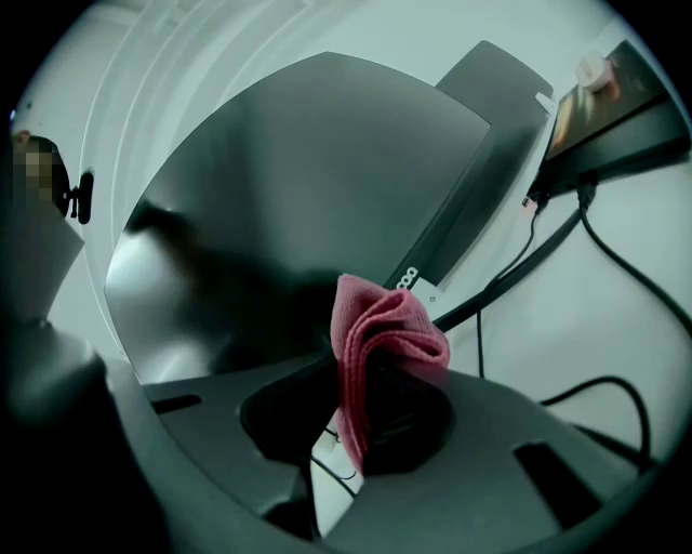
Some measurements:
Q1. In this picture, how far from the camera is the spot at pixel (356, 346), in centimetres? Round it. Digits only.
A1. 9

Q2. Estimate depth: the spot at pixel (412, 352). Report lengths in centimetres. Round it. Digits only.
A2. 9

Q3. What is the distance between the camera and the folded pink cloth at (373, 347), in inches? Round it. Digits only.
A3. 4

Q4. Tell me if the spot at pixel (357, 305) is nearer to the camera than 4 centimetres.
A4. No.

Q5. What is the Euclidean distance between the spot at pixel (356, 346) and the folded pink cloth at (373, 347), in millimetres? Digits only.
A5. 11

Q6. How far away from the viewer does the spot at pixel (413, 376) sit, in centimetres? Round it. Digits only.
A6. 7

